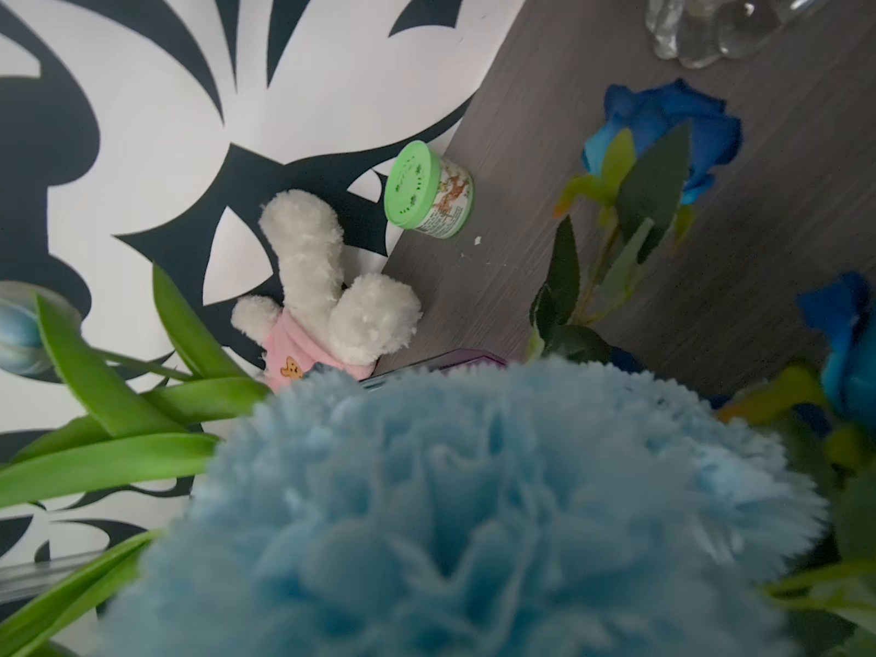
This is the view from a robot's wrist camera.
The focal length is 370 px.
Going 100 mm along the direction the fingers point: short of the bluish tulip seen at (12, 338) still? No
Exercise: find the lateral displacement from the fingertips to the bluish tulip seen at (12, 338). (in mm) 188 mm left
Along the gripper's forward direction, how far do the fingertips have left to the teddy? (in mm) Around 253 mm
The teddy is on the left or the right of the end effector? Left
quick one: wrist camera frame, up or down for the fingers to point at the bluish tulip seen at (12, 338) Up
